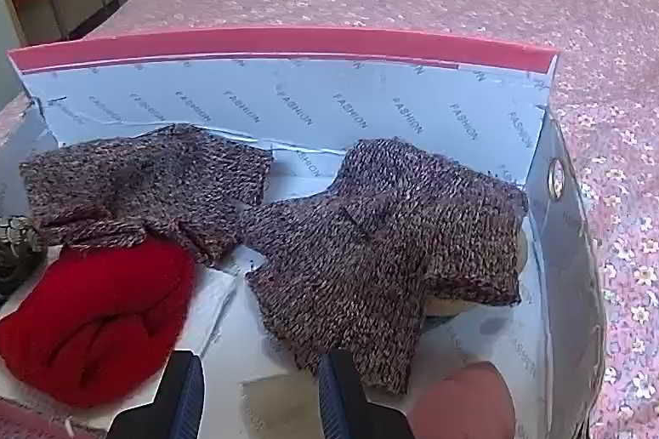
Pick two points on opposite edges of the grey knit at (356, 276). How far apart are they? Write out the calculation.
Actual size ≈ 11.1 cm
Endpoints: (277, 339), (487, 174)
Apparent size = √((487 − 277)² + (339 − 174)²) = 267 px
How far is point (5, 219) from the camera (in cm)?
24.5
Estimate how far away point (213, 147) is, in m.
0.250
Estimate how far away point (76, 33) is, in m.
1.634
